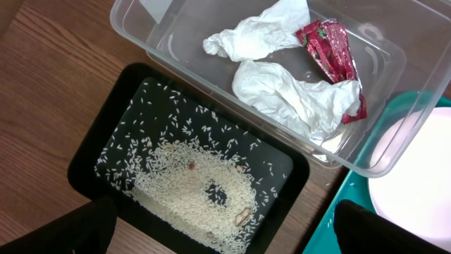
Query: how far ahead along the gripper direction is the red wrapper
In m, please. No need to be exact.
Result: 0.23
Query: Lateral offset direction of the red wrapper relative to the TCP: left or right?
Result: right
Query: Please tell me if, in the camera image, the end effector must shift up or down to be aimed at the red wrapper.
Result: up
